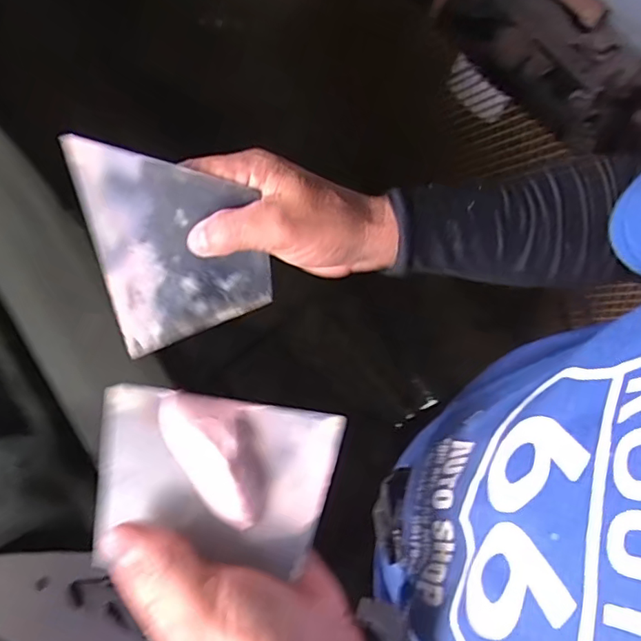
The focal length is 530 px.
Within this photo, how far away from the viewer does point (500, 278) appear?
38.3 cm

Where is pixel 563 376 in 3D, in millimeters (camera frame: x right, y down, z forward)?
(127, 29, 279)

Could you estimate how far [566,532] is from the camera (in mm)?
223

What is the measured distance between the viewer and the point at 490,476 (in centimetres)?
29.9

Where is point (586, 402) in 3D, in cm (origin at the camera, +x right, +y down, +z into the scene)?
(12.4, 3.8, 24.7)

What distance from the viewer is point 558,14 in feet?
5.234

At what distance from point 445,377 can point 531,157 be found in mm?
880

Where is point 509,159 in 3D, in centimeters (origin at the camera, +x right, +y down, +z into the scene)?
(59.2, -50.4, 166.4)

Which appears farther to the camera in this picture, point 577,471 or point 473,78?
point 473,78

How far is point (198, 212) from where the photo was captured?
1.017 feet

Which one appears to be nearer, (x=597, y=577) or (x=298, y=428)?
(x=597, y=577)

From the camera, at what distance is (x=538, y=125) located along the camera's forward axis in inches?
61.98

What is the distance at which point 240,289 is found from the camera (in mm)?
344

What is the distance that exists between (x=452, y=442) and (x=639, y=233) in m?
0.173

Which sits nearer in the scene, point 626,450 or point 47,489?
point 626,450

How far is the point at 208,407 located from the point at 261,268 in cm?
10.1

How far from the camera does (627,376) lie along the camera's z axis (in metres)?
0.230

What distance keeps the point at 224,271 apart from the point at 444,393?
5.940 feet

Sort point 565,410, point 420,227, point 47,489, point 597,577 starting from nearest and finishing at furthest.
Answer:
point 597,577, point 565,410, point 420,227, point 47,489

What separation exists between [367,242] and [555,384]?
5.18 inches

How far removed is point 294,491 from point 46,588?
0.823 feet

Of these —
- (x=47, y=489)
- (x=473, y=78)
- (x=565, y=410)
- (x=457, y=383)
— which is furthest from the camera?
(x=457, y=383)

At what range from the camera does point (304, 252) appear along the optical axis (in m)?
0.307
